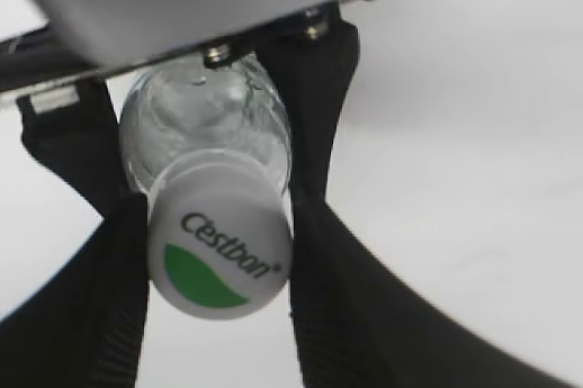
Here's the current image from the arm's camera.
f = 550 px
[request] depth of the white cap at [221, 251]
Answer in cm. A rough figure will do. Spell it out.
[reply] eleven centimetres
